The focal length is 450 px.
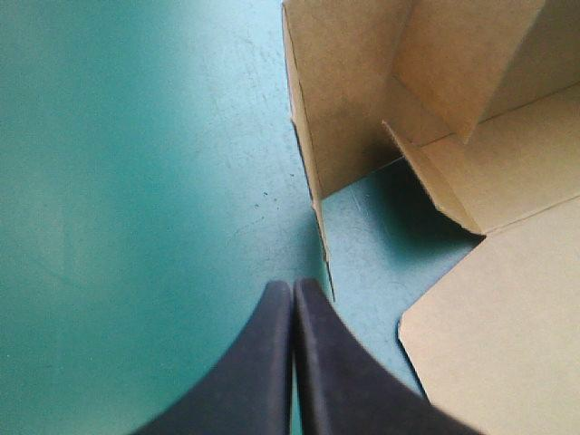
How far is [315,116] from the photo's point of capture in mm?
286

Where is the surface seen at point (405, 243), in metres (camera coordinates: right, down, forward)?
(0.096, 0.039, 0.363)

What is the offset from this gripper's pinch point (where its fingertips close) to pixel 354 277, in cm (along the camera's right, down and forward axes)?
(5.2, 3.4, 23.3)

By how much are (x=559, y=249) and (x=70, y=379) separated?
0.384 metres

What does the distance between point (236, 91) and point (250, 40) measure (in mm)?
68

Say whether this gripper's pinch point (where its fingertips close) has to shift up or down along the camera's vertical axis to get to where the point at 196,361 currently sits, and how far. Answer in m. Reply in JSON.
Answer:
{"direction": "down", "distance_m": 0.091}

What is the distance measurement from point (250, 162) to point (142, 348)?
0.176 metres

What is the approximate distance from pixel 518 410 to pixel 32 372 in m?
0.348

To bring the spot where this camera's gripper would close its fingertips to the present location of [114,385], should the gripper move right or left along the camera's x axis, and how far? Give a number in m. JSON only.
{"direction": "left", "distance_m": 0.126}

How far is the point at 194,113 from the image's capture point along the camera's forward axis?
0.431 metres

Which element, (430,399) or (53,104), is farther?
(53,104)

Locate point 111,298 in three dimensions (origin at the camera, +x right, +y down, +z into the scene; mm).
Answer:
(-138, 82, 357)

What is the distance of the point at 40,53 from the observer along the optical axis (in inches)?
18.77

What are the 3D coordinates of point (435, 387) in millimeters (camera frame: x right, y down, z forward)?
(104, 134, 315)

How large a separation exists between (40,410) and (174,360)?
10.0 centimetres

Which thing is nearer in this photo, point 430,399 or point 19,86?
point 430,399

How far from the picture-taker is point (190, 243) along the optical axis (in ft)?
1.225

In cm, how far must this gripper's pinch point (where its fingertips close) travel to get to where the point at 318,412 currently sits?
5.7

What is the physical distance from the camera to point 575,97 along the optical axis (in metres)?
0.403

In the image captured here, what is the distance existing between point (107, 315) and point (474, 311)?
280mm

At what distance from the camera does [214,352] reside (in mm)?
334

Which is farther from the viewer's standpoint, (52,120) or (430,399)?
(52,120)

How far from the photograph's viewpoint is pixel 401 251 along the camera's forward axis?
0.360 m

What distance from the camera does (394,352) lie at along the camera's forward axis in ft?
1.073

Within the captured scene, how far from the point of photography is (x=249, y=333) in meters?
0.089
